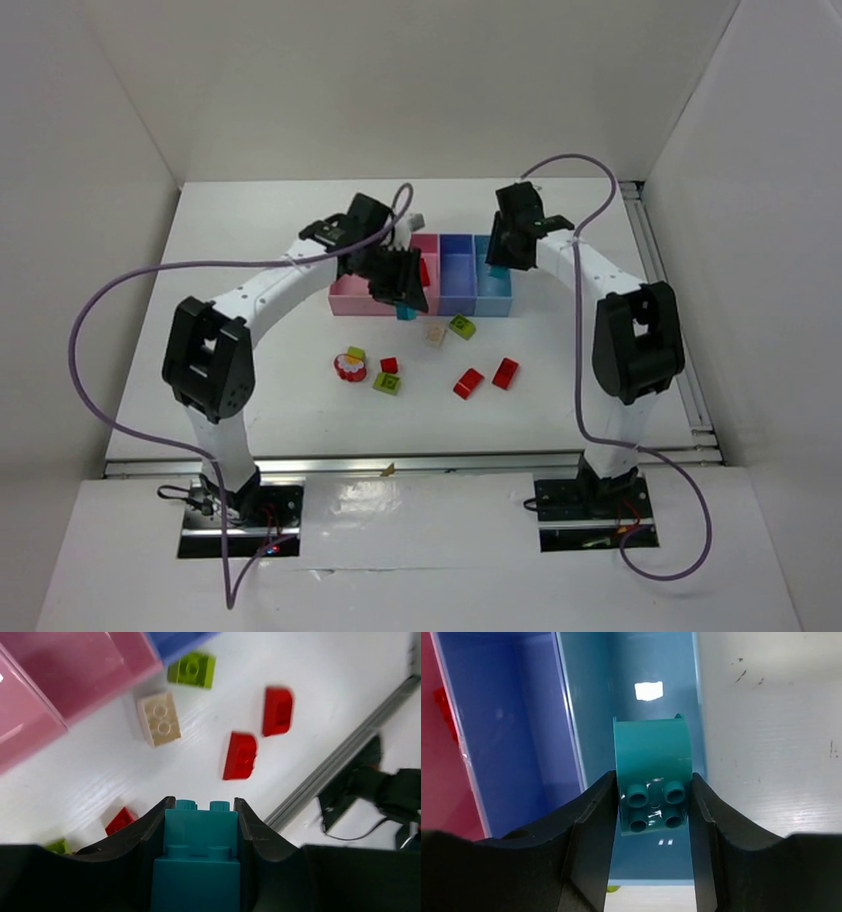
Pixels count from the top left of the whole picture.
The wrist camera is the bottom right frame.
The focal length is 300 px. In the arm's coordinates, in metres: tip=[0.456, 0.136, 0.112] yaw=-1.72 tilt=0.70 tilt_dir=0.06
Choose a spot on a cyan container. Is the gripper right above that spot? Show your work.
Cyan container: at (627, 650)
Spot straight below the gripper: (652, 779)
Gap right in the image: about -0.038 m
Gap up in the image: about 0.071 m
Image right, in the arm's axes = (cos(yaw), sin(yaw)) = (cos(-1.72), sin(-1.72)) = (-0.149, -0.989)
Image up, in the arm's axes = (-sin(yaw), cos(yaw)) = (0.989, -0.149)
Move = gap right * image right + gap up * image up = -0.038 * (-0.149, -0.989) + 0.071 * (0.989, -0.149) = (0.076, 0.027) m
New position = tip + move = (0.456, 0.136) + (0.076, 0.027) = (0.532, 0.163) m
Distance to move = sqrt(0.076^2 + 0.027^2) = 0.081 m
Lined up (within 0.02 m)? 0.081 >= 0.02, so no
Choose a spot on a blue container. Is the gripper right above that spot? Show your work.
Blue container: at (504, 712)
Spot straight below the gripper: (652, 779)
Gap right in the image: about -0.123 m
Gap up in the image: about 0.026 m
Image right, in the arm's axes = (cos(yaw), sin(yaw)) = (cos(-1.72), sin(-1.72)) = (-0.149, -0.989)
Image up, in the arm's axes = (-sin(yaw), cos(yaw)) = (0.989, -0.149)
Move = gap right * image right + gap up * image up = -0.123 * (-0.149, -0.989) + 0.026 * (0.989, -0.149) = (0.044, 0.118) m
New position = tip + move = (0.456, 0.136) + (0.044, 0.118) = (0.500, 0.254) m
Distance to move = sqrt(0.044^2 + 0.118^2) = 0.126 m
Lined up (within 0.02 m)? 0.126 >= 0.02, so no
